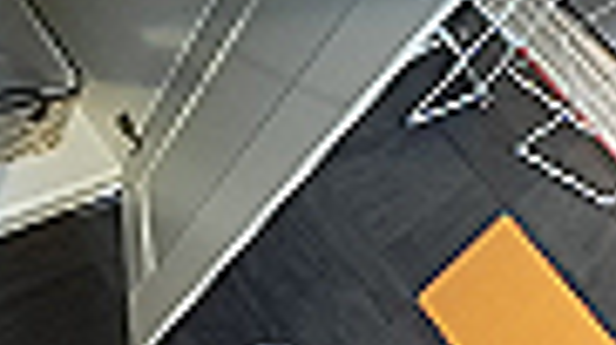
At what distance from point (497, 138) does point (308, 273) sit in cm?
115.7

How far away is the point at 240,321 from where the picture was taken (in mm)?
1331

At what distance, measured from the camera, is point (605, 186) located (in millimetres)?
2503

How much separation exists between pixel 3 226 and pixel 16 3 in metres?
0.416

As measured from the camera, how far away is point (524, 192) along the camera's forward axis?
216.2 centimetres

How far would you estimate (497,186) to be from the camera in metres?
2.101

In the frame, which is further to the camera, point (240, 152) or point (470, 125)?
point (470, 125)

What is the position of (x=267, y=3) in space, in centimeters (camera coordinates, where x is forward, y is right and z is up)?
(83.2, -5.4, 23.3)

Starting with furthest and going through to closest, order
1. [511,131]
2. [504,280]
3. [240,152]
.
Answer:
[511,131] > [504,280] > [240,152]

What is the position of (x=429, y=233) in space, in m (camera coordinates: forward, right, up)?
(1.780, 0.363, -0.180)

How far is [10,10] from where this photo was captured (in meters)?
1.195

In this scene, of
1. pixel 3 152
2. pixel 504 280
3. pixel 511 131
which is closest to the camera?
pixel 3 152

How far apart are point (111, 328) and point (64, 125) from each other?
0.394 meters

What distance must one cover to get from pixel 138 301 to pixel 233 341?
25.5cm

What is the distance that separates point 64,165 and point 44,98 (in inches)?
7.61

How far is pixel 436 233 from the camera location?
179.3 cm

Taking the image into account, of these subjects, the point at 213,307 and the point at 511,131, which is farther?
the point at 511,131

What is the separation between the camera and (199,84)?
3.286 ft

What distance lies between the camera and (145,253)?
1132 millimetres

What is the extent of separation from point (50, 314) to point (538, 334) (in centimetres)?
129.0

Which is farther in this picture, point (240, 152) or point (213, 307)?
point (213, 307)

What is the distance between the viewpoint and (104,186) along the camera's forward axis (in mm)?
1301

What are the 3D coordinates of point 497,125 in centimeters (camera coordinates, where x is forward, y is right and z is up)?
(236.7, 76.2, 19.0)
